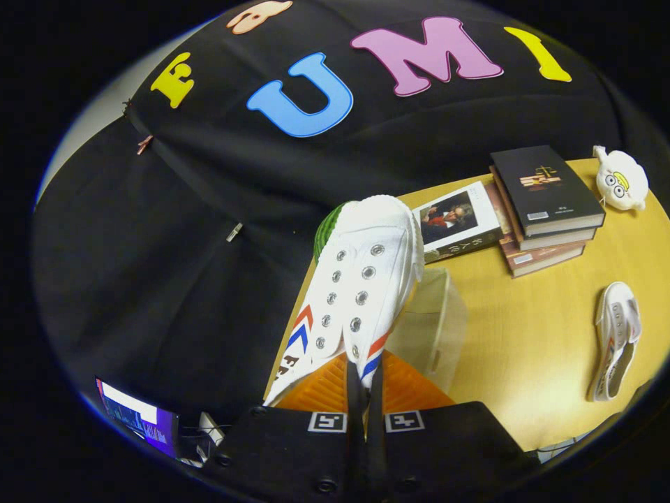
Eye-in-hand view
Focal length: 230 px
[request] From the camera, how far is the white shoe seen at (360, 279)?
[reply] 0.143 meters
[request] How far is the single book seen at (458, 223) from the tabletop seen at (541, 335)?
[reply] 0.311 meters
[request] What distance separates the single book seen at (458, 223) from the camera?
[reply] 0.432 meters
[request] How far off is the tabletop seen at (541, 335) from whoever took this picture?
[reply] 0.237 meters
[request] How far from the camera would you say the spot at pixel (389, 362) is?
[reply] 0.115 meters
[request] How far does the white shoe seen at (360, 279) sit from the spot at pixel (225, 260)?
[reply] 0.990 meters
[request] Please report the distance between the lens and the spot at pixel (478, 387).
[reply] 0.258 meters
